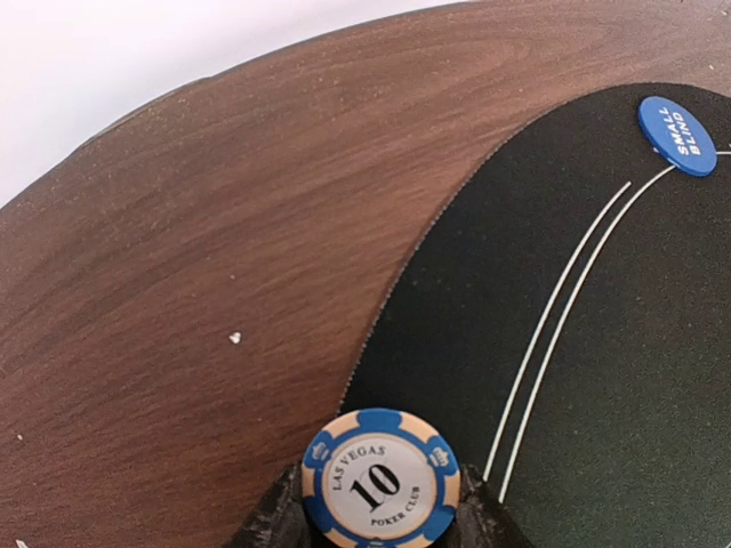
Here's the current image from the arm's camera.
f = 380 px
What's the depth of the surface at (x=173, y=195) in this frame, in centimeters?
13.7 cm.

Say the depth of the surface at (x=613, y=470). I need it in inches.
3.7 in.

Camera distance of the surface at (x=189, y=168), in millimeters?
141 mm.

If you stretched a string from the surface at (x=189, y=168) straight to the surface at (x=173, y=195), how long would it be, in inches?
0.5 in.

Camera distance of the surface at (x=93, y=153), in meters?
0.150 m.

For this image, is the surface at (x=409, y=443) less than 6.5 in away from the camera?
Yep.

